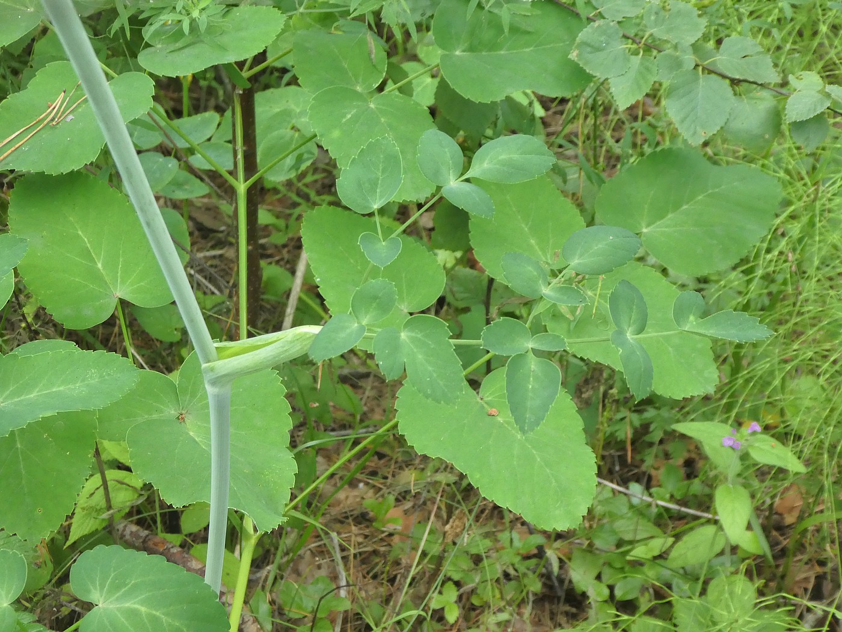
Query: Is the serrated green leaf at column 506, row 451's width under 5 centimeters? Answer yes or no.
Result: no
